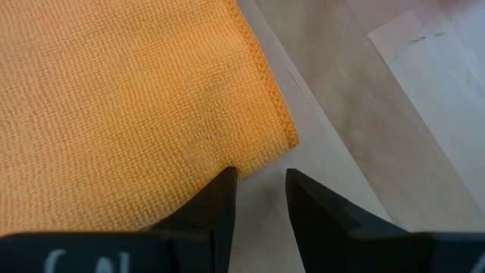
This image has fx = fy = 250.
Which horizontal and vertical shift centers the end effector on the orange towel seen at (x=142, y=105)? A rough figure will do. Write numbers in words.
Left: two inches, up: one inch.
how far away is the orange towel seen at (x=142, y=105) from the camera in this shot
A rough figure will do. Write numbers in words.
Four inches.
